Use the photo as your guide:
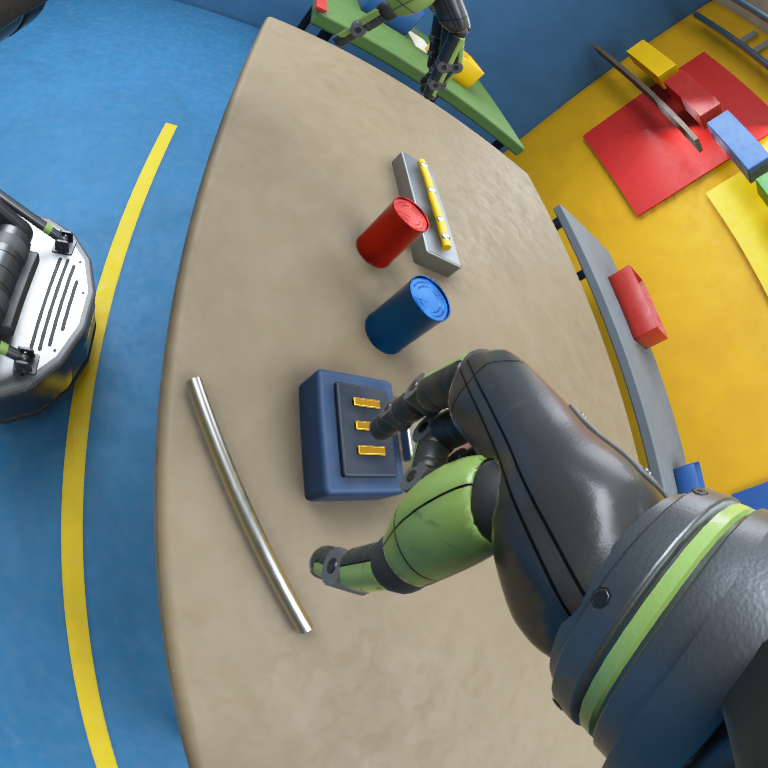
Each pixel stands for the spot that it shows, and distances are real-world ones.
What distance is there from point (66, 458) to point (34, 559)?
0.281m

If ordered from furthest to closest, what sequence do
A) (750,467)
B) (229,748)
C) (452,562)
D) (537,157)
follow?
(537,157) > (750,467) > (229,748) > (452,562)

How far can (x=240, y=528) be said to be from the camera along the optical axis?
0.308m

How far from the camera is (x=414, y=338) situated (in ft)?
1.538

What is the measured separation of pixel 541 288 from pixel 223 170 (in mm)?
773

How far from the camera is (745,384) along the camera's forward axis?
5.920 feet

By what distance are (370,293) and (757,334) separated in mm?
2735

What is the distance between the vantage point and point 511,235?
94.4cm

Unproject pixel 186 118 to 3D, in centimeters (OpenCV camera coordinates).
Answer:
(-94.2, -126.6, 143.6)

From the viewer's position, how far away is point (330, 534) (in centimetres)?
35.7

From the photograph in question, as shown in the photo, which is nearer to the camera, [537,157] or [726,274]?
[726,274]

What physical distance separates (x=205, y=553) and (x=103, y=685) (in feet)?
2.887

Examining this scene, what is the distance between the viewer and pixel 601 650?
0.159 ft

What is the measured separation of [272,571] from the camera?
296 millimetres

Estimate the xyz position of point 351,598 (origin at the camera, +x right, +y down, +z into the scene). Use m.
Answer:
(-0.031, 0.205, 0.342)

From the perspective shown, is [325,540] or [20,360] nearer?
[325,540]

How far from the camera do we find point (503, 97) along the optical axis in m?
3.085

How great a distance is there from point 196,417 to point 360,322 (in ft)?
0.785

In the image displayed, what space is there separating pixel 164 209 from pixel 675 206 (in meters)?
3.291

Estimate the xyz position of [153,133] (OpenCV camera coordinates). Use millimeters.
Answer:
(-1010, -1097, 1293)

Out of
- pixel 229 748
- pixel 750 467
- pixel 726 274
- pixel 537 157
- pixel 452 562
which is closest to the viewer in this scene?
pixel 452 562

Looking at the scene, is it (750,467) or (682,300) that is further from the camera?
(682,300)

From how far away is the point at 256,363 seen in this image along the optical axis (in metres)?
0.379
